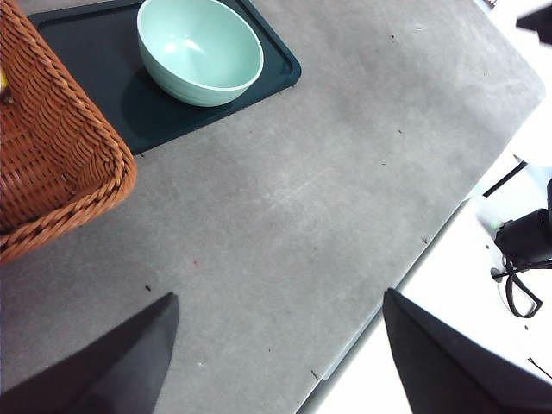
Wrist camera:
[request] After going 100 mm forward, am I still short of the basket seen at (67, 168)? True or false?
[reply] true
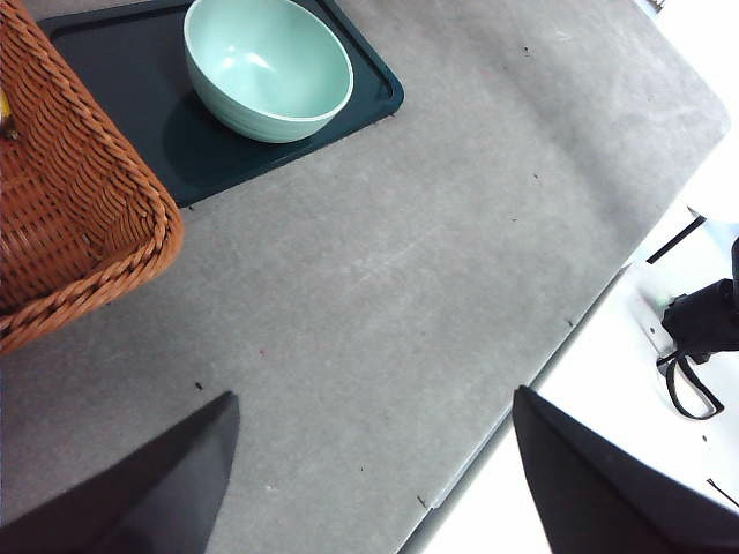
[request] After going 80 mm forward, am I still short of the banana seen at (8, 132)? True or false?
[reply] true
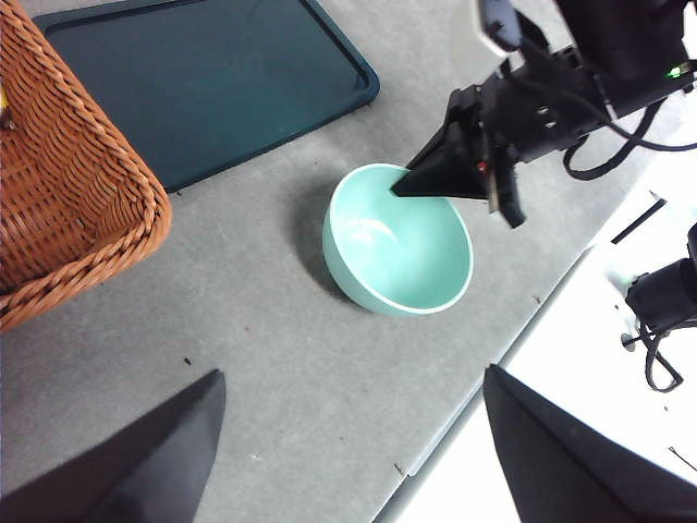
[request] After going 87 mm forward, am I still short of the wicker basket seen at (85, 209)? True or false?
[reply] true
